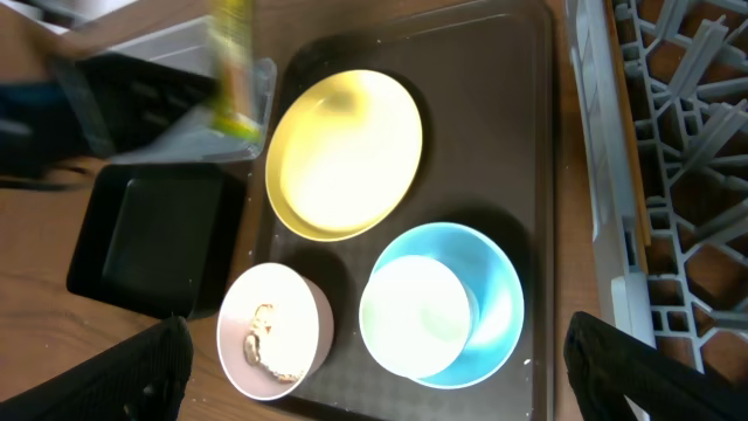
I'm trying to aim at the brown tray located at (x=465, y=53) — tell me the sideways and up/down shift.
right by 3.6 inches, up by 2.2 inches
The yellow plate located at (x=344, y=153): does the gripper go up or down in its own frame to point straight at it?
down
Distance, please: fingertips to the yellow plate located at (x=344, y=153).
12.9 inches
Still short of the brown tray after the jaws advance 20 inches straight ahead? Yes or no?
no
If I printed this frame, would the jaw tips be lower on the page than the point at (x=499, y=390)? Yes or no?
no
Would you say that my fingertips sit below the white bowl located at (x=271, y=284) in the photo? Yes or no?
yes
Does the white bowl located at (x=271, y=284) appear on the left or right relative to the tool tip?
left
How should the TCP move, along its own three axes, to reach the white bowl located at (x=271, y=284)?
left by 3.9 inches, down by 6.1 inches, forward by 9.4 inches
